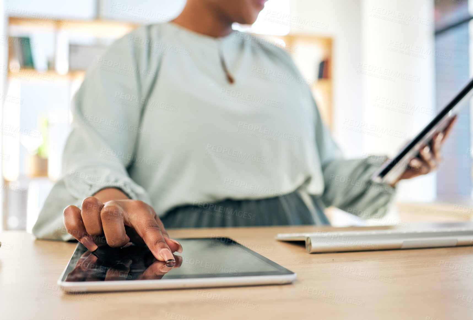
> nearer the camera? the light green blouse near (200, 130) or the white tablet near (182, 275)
The white tablet is nearer the lens.
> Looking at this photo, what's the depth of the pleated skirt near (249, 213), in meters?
Roughly 0.921 m.
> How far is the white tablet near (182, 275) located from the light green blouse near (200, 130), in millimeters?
Straight line: 422 mm.
